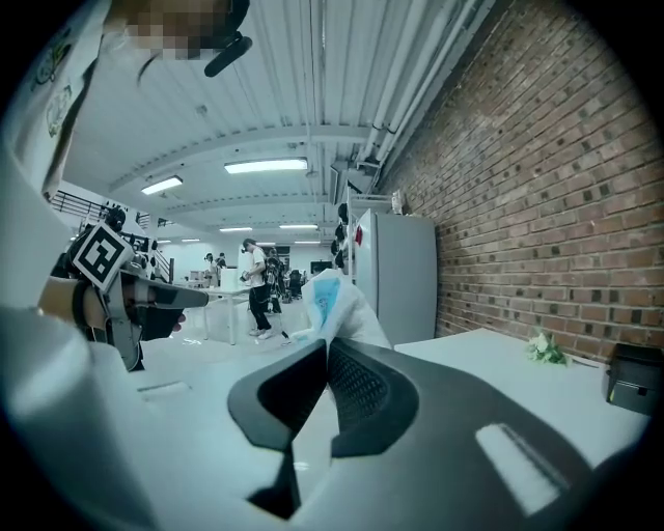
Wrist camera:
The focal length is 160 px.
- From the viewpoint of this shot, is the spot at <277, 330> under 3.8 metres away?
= yes
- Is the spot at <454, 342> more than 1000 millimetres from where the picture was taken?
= no
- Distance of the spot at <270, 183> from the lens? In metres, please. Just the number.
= 2.95
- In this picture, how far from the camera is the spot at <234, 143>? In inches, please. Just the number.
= 63
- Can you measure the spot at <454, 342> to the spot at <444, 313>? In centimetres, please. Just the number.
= 53
